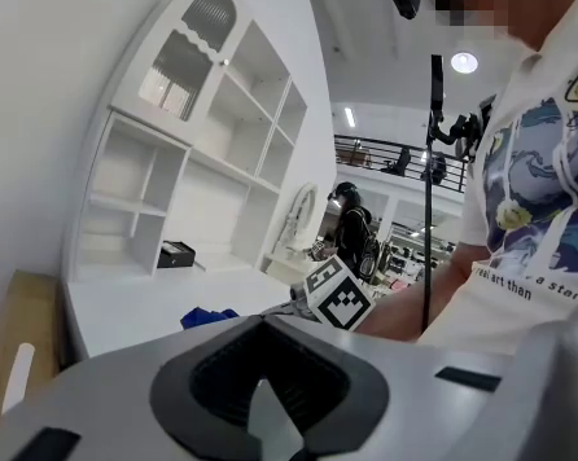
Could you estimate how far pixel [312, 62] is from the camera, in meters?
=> 1.352 meters
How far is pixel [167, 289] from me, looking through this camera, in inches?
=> 23.6 inches
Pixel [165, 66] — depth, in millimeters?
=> 381 millimeters
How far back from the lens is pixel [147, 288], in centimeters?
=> 54.1 centimeters
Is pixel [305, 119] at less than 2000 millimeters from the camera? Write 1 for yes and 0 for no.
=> 1
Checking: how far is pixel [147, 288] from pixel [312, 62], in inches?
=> 76.6 inches
